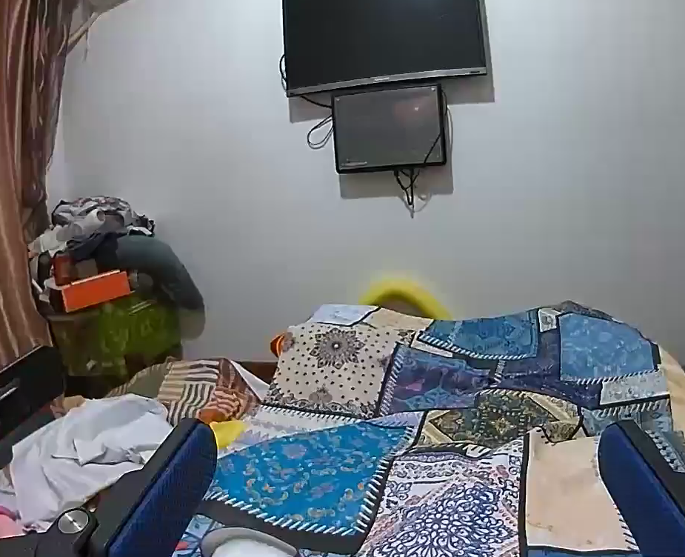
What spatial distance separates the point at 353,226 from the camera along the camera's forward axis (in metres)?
1.717

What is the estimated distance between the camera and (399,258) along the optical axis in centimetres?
169.4

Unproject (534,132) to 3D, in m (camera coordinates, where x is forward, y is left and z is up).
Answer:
(1.446, -0.657, 0.519)

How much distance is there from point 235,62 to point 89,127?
0.901 metres

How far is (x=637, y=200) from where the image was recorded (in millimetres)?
1379

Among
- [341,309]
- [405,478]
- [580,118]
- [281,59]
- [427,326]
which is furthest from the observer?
[281,59]

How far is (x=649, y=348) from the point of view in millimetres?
737

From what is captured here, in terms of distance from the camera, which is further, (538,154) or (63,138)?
(63,138)

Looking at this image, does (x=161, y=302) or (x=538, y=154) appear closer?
(x=538, y=154)

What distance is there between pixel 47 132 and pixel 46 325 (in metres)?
0.999

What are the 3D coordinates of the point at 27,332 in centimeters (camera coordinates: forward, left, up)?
(161.0, 135.8, -20.7)

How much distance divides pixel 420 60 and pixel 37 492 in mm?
1643

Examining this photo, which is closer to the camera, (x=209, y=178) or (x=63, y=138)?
(x=209, y=178)

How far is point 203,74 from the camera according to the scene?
1.762m

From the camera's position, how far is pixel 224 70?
1.732 metres

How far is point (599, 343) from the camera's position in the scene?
2.617ft

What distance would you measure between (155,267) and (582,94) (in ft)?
5.726

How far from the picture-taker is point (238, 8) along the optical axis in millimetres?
1657

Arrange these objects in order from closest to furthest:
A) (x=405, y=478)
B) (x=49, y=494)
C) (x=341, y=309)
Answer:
1. (x=405, y=478)
2. (x=49, y=494)
3. (x=341, y=309)

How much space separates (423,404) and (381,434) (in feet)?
0.618

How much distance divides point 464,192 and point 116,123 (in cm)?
164.3

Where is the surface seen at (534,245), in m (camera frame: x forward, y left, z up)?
(1.537, -0.682, 0.123)

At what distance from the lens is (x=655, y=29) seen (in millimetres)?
1207
